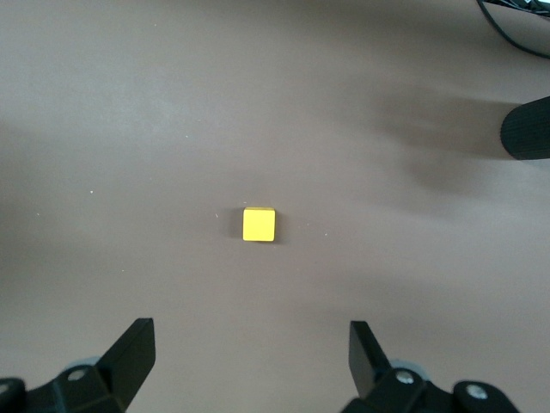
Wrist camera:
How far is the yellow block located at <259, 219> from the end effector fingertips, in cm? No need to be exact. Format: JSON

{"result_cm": 37}

